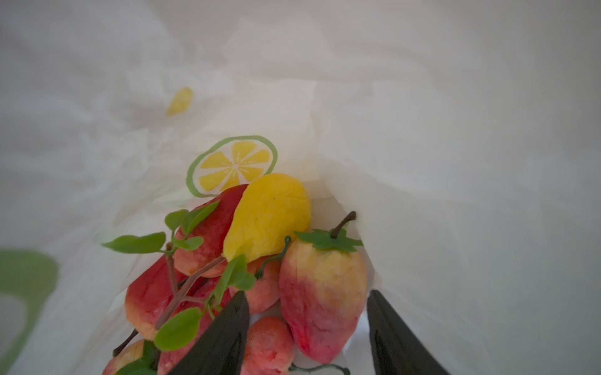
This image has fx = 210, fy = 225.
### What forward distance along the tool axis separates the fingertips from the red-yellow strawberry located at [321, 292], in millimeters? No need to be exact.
13 mm

